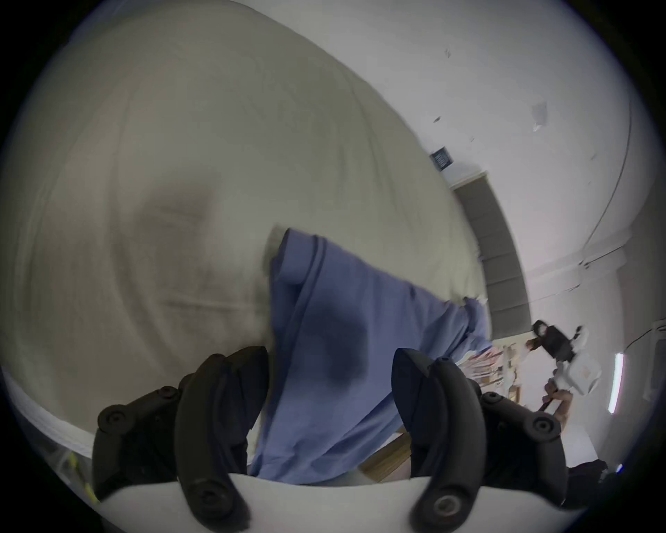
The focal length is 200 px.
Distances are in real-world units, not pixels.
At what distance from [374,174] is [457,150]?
1.25 meters

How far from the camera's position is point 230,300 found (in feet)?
0.38

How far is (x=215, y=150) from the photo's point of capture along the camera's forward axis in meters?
0.13

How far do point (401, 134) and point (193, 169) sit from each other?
0.81m

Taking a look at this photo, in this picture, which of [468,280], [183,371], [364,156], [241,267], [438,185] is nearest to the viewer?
[183,371]

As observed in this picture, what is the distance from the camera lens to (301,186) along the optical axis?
18.5 cm

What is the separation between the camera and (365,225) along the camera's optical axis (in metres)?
0.24

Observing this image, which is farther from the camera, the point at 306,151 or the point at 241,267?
the point at 306,151

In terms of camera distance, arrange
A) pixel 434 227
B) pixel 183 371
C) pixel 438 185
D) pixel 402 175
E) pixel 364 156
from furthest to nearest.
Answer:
pixel 438 185 > pixel 434 227 > pixel 402 175 > pixel 364 156 > pixel 183 371

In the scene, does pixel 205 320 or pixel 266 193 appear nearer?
pixel 205 320

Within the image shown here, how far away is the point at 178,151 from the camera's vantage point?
0.343 feet

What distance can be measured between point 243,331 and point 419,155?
3.168 feet

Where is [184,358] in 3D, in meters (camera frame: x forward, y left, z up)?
(0.085, 0.086, -0.053)

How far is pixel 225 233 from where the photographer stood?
0.405ft

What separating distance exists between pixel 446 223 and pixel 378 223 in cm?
53.2

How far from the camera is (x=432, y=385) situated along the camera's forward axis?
6.5cm

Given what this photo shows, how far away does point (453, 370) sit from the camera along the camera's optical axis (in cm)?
6.5

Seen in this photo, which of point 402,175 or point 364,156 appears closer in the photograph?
point 364,156

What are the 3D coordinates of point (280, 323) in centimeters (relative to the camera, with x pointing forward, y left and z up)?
(12.7, 3.6, -3.8)

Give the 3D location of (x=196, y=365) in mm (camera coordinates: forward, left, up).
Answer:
(88, 81, -58)

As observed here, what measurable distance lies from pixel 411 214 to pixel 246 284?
0.35 meters

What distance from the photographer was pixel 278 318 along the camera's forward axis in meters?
0.13

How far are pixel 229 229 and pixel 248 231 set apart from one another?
0.59 inches
